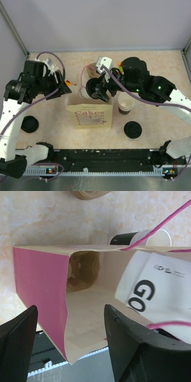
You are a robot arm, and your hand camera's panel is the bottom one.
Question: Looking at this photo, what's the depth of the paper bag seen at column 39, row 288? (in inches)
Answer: Around 8.3 inches.

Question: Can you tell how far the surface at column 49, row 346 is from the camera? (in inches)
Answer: Looks like 18.6 inches.

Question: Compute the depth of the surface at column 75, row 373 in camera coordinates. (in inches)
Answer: Roughly 21.7 inches.

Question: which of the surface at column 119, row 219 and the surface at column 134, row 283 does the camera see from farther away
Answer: Farther: the surface at column 119, row 219

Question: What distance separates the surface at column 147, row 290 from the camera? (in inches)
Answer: I'd say 6.9 inches.

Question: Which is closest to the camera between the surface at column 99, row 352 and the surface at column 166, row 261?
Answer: The surface at column 166, row 261, I think.

